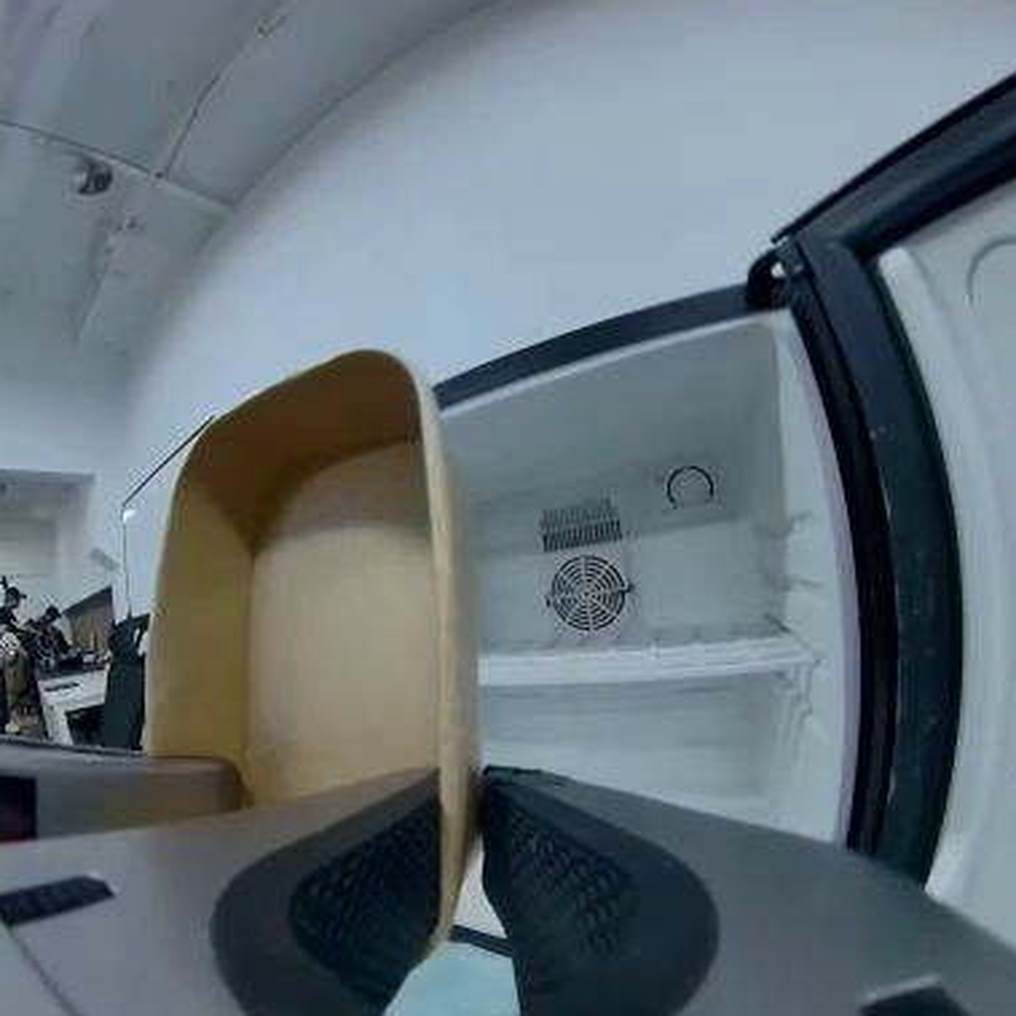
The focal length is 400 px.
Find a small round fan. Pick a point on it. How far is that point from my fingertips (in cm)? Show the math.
Where the fingertips would meet: pixel (445, 757), depth ~ 10.7 cm
Small round fan: pixel (585, 593), depth ~ 42.7 cm
Forward = object depth - fingertip depth = 42.7 - 10.7 = 32.0 cm
Right of the fingertips ~ 13.2 cm
Down from the fingertips ~ -2.5 cm
Distance = sqrt(forward**2 + right**2 + down**2) = sqrt(32.0**2 + 13.2**2 + (-2.5)**2) = 34.7 cm
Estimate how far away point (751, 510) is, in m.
0.32
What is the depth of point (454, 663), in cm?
9.2
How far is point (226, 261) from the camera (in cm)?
143.3
